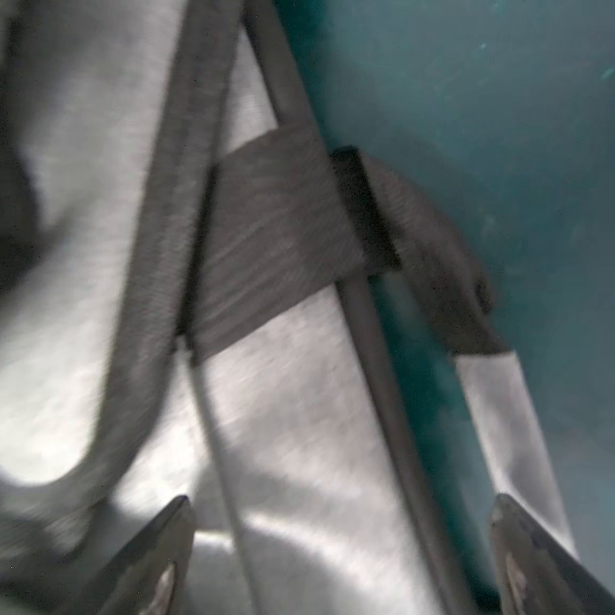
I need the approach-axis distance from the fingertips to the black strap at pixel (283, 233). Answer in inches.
Moving straight along its axis, the tool tip reaches the level of the black strap at pixel (283, 233) after 0.8 in.
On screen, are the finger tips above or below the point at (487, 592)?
In the picture, the finger tips are above the point at (487, 592).
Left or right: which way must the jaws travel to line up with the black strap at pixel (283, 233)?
Relative to the gripper, the black strap at pixel (283, 233) is on the left.
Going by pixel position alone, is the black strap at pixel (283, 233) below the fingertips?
No.
